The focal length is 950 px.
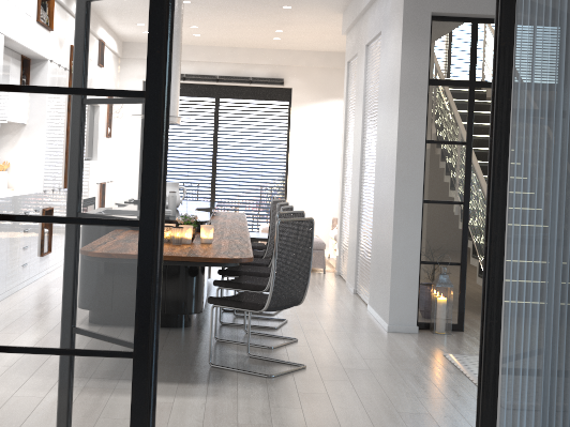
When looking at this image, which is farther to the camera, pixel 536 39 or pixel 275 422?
pixel 275 422

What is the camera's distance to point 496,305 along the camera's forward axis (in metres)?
3.84

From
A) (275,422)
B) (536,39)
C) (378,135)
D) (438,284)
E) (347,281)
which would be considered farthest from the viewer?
(347,281)

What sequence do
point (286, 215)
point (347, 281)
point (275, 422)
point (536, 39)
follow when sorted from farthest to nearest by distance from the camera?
point (347, 281), point (286, 215), point (275, 422), point (536, 39)

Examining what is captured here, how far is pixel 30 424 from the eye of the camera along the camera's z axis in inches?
149

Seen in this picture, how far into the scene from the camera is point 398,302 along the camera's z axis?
8059 mm

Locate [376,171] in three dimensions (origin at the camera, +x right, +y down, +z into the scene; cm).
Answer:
(87, -40, 908)

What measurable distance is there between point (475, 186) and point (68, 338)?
22.5 ft

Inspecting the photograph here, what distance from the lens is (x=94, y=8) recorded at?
146 inches

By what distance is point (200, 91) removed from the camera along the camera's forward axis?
1632 centimetres

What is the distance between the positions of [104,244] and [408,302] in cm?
469

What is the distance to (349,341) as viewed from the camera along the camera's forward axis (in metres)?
7.51

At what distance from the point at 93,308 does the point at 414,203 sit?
466cm

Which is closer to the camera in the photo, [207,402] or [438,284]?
[207,402]

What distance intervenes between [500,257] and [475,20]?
187 inches

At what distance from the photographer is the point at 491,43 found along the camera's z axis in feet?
26.8

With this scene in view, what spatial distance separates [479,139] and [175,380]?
23.9 ft

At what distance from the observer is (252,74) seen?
16206 millimetres

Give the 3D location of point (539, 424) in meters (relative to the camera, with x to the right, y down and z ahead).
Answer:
(0.94, 0.78, 3.59)

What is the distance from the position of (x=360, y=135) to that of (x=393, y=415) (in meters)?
5.41

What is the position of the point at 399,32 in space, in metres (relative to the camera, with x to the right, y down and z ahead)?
(0.97, -1.55, 8.10)

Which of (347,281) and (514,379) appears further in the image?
(347,281)

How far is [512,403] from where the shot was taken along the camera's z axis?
3.62 m
